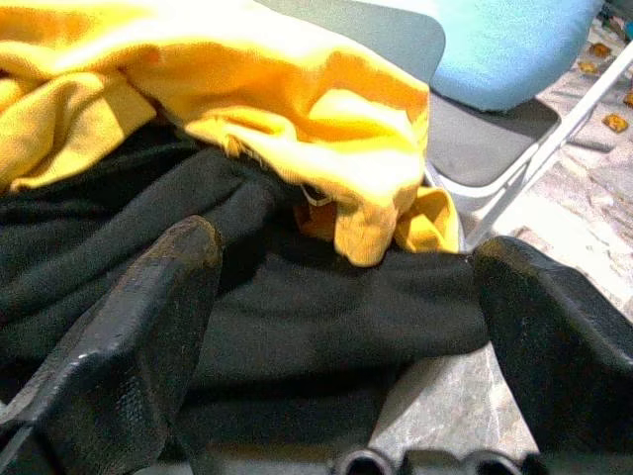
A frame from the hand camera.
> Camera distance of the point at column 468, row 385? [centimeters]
84.5 centimeters
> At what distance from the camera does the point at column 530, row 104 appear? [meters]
0.740 meters
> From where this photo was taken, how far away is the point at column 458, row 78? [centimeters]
66.6 centimeters
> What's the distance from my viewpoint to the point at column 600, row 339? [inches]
2.5 inches
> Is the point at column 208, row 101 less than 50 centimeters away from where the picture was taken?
yes
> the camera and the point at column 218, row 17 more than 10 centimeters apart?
yes
